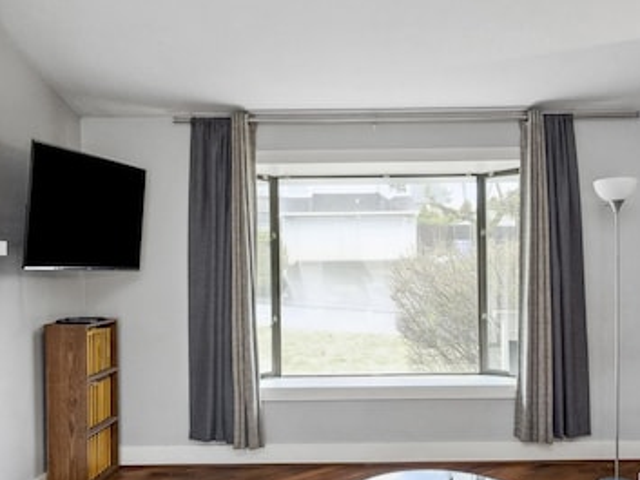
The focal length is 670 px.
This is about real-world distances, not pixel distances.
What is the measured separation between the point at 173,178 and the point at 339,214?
1243mm

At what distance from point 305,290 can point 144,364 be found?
128cm

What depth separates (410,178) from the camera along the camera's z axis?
5.07 metres

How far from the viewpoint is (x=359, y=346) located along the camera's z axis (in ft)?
16.4

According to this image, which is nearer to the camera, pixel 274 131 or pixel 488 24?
pixel 488 24

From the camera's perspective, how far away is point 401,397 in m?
4.50

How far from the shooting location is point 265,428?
14.9ft

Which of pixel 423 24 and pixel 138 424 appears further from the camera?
pixel 138 424

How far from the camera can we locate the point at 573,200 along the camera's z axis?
4.46 metres

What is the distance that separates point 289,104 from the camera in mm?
4497

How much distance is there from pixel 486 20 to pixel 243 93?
157cm

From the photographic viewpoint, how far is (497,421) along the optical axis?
4.49 m

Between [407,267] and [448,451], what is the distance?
139cm

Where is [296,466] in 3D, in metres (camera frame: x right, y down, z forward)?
(-0.16, 1.53, 4.43)

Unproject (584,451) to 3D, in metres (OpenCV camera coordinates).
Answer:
(1.80, 1.44, 4.41)

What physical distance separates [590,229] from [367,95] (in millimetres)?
1755

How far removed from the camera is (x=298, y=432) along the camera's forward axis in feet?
14.9

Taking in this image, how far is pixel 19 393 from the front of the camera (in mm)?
3728

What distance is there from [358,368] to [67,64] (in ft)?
9.15

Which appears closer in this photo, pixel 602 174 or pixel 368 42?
pixel 368 42

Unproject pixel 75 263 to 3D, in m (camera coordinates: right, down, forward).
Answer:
(-1.36, 0.14, 3.81)
